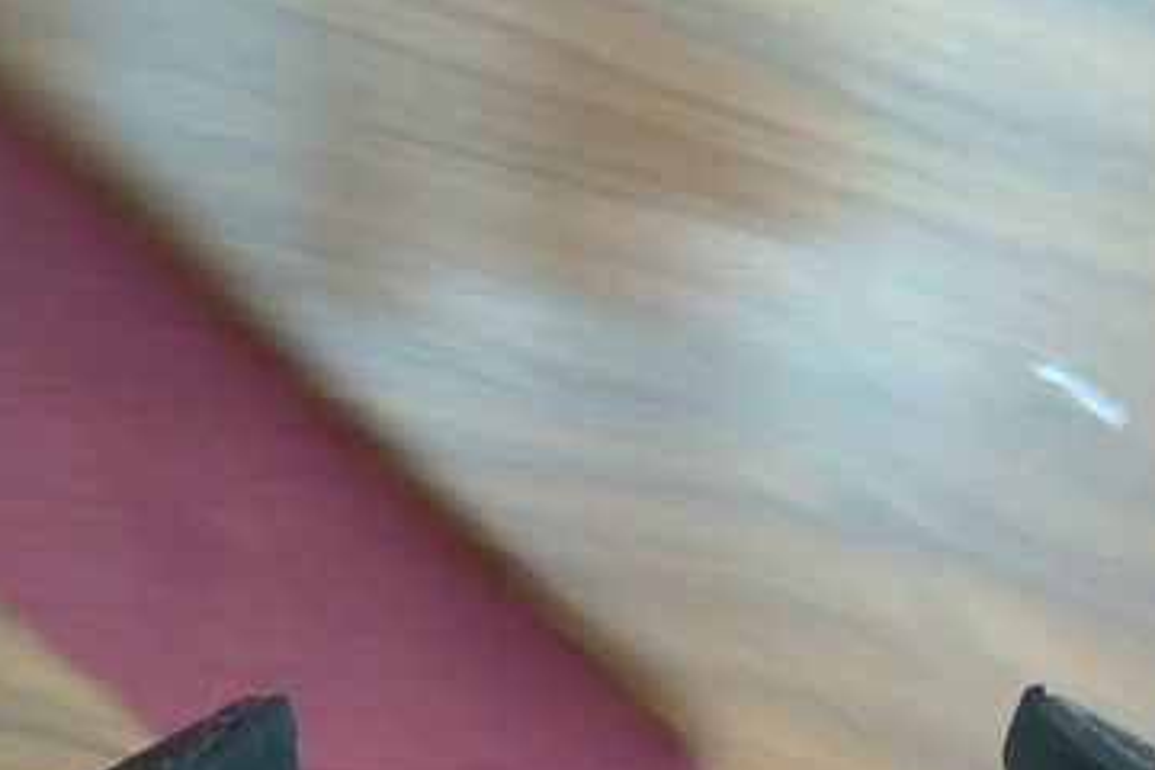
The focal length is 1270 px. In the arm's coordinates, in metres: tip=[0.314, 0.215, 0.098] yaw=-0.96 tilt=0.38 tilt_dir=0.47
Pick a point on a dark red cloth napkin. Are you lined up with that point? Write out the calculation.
Dark red cloth napkin: at (4, 373)
Where the gripper would land: (626, 437)
Offset right in the image ≈ -0.092 m
Offset up in the image ≈ 0.025 m
Image right, in the arm's axes = (cos(yaw), sin(yaw)) = (cos(-0.96), sin(-0.96)) = (0.574, -0.819)
Image up, in the arm's axes = (-sin(yaw), cos(yaw)) = (0.819, 0.574)
Move = offset right * image right + offset up * image up = -0.092 * (0.574, -0.819) + 0.025 * (0.819, 0.574) = (-0.032, 0.090) m
Goal = tip + move = (0.314, 0.215) + (-0.032, 0.090) = (0.282, 0.305) m
Length of the move = sqrt((-0.032)^2 + 0.090^2) = 0.096 m
Lined up (within 0.02 m)? 0.096 >= 0.02, so no
